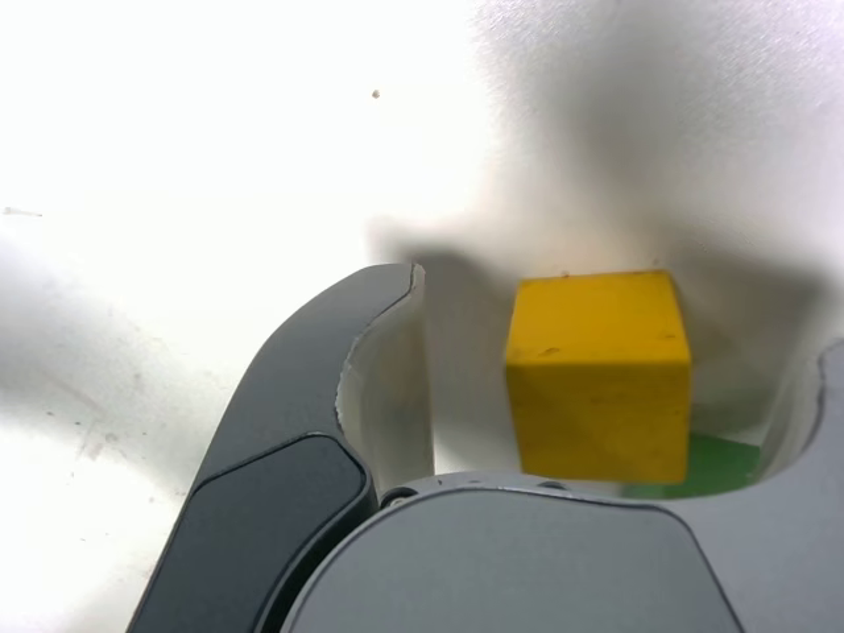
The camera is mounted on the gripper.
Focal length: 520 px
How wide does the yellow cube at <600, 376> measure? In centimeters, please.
4.0 centimeters
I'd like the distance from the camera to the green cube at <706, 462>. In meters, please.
0.160 meters
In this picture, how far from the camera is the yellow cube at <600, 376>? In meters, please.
0.117 meters
